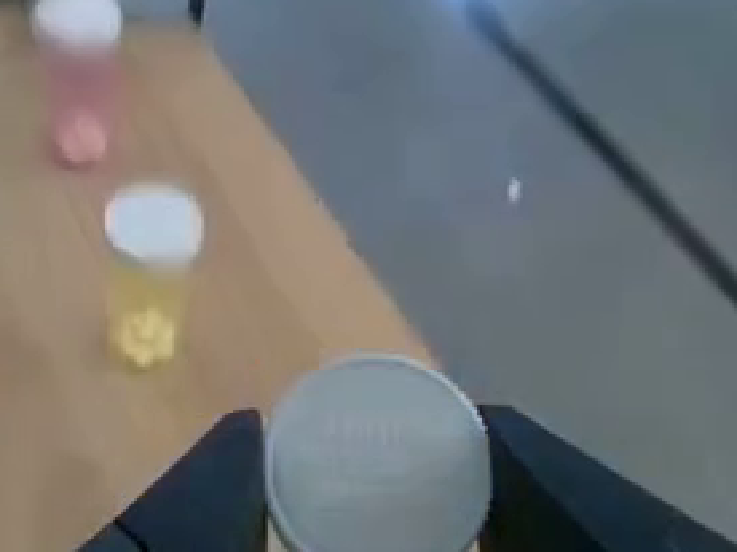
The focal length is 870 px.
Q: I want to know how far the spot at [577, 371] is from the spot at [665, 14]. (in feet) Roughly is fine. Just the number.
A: 4
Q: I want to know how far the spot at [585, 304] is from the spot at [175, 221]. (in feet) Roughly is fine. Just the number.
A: 5
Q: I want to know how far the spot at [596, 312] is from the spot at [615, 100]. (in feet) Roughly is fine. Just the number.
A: 2
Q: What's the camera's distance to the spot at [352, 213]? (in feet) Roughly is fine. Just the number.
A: 5
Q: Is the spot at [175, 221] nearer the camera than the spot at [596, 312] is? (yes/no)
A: yes
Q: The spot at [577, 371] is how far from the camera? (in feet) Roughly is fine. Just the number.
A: 5
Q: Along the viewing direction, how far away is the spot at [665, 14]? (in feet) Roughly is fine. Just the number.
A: 8
